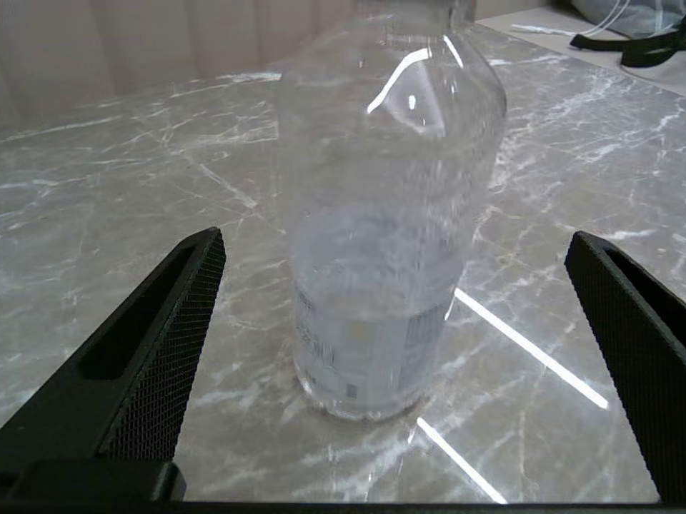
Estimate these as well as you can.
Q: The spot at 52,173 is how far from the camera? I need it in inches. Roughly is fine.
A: About 13 in.
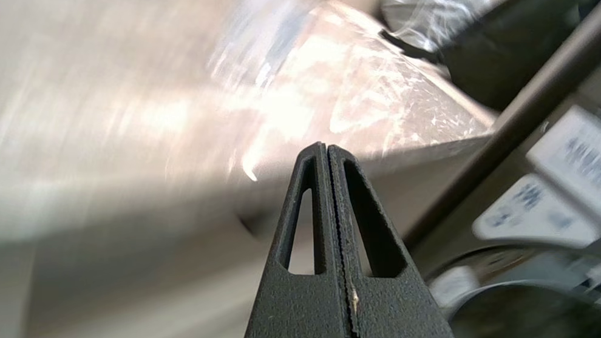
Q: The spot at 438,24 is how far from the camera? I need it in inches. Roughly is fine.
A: About 37 in.
